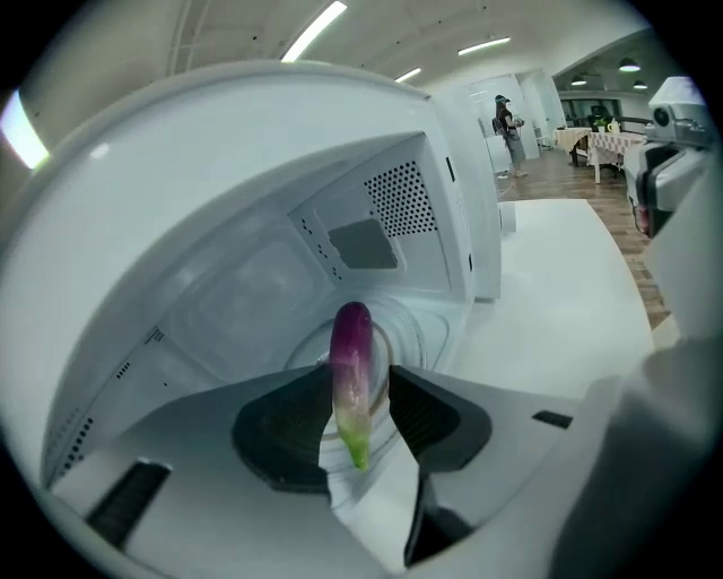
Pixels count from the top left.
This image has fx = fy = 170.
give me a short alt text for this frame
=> Wrist camera view of a gripper with a purple and green vegetable at an open microwave.
Say which is more distant from the camera: the spot at pixel x=355, y=183 or the spot at pixel x=246, y=224. Format: JSON
=> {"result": "spot at pixel x=246, y=224"}
What's the depth of the spot at pixel x=434, y=226 in this frame? Measure in inches. Format: JSON
=> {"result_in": 5.9}
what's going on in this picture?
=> A robot gripper is holding or positioned around a purple eggplant-like item with a green tip in front of an open white microwave, with a person standing in the room behind.
For this image, determine the depth of the spot at pixel x=434, y=258. Measure in inches. Format: JSON
=> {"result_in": 6.9}
the depth at the round turntable @ x=420, y=334? Measure in inches. Format: JSON
=> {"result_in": 7.4}
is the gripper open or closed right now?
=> Partly open, fingers apart
